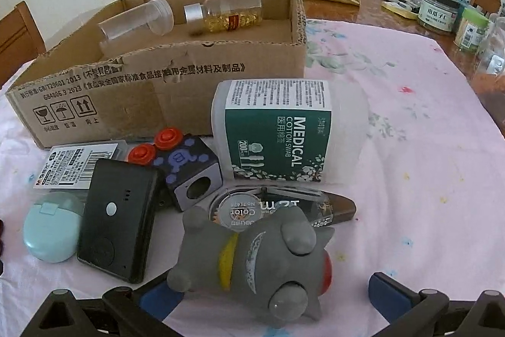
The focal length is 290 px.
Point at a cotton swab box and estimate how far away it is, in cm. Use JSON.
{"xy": [283, 135], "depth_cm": 14.5}
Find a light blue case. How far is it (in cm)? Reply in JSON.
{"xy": [50, 228], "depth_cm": 14.0}
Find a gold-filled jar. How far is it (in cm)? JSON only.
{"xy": [226, 13], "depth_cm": 27.0}
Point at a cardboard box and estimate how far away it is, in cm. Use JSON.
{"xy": [153, 78], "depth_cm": 15.6}
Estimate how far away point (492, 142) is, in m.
0.222
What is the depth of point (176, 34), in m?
0.298
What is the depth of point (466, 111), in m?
0.246
